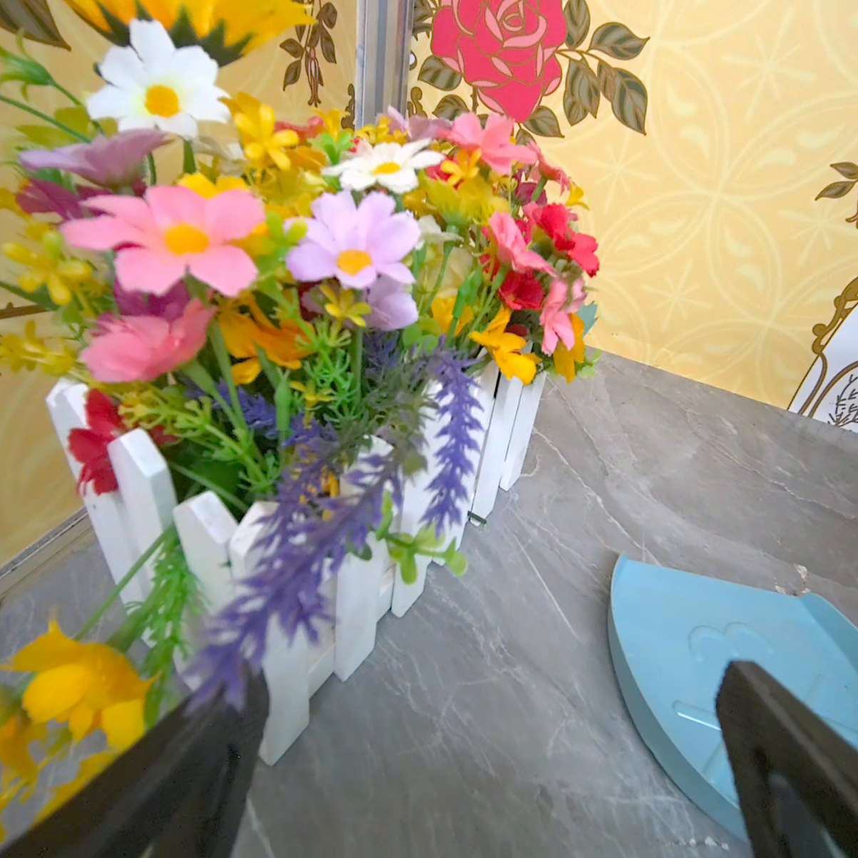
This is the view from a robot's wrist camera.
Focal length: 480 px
* **the blue dustpan left or right of hand:** right
* **the blue dustpan distance along gripper axis:** 0.119 m
